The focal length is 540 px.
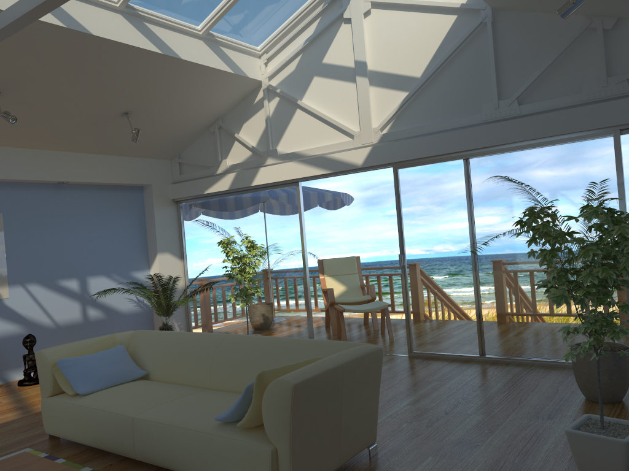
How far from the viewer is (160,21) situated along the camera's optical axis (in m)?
5.37

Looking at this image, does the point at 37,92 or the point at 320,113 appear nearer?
the point at 37,92

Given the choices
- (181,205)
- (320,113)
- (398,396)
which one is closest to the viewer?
(398,396)

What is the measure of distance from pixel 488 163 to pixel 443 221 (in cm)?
70

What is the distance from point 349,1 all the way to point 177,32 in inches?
72.5

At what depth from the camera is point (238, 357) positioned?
3.63 m

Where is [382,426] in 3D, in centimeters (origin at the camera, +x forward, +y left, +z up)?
(365, -45, -128)

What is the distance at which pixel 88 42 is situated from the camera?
16.0ft

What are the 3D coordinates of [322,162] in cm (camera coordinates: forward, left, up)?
(607, -9, 81)

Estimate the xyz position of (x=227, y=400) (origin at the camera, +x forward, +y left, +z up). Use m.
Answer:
(3.30, 0.53, -1.00)

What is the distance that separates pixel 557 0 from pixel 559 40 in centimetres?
46

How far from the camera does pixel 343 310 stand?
6.49 meters

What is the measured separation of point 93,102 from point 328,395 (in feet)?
14.5

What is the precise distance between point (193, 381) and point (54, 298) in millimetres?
3402

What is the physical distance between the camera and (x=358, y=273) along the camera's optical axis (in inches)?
315

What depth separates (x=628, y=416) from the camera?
3.48 meters

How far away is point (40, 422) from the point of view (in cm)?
437

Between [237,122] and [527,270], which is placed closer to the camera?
[527,270]

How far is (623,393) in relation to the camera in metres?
3.70

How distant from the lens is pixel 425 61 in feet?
17.7

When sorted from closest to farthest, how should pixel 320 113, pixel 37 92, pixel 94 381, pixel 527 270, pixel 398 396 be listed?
pixel 94 381 → pixel 398 396 → pixel 527 270 → pixel 37 92 → pixel 320 113

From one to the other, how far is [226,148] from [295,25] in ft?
5.86

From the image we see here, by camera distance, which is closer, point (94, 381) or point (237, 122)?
point (94, 381)
